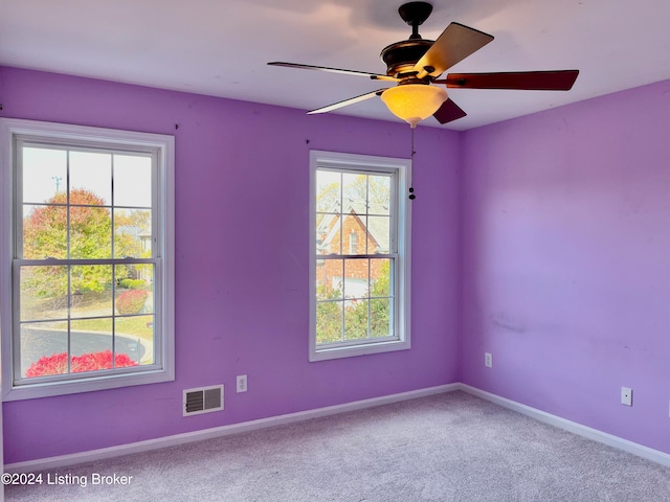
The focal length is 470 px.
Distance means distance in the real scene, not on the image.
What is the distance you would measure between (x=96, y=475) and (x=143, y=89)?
239 cm

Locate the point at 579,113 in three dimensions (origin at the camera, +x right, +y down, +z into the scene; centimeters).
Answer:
(174, -98, 332)

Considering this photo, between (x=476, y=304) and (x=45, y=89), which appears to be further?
(x=476, y=304)

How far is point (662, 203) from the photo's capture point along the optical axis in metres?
2.88

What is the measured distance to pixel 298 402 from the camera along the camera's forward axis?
3574mm

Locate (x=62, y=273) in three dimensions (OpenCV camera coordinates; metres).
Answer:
(-1.71, 0.14, 2.91)

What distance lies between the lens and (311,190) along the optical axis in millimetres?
3600

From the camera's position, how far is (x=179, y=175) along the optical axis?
3.14m

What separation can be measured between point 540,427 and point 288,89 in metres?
3.02

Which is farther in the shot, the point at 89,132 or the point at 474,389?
the point at 474,389

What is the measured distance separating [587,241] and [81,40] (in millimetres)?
3351

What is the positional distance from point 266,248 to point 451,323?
1938 millimetres

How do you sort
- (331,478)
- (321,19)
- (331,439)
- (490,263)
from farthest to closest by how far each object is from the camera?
(490,263)
(331,439)
(331,478)
(321,19)

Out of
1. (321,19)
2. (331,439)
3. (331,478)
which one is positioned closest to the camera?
(321,19)

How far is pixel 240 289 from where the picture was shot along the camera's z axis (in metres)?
3.34

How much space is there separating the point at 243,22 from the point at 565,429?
340cm

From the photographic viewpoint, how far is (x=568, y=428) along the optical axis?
3387 mm

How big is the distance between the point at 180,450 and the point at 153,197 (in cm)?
169

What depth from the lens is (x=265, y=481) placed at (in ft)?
8.70

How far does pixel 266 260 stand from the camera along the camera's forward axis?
3438 millimetres

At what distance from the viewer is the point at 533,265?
3.69 m

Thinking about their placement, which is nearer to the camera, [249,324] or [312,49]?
[312,49]

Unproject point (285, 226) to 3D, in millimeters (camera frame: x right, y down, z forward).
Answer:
(-374, -185, 3504)
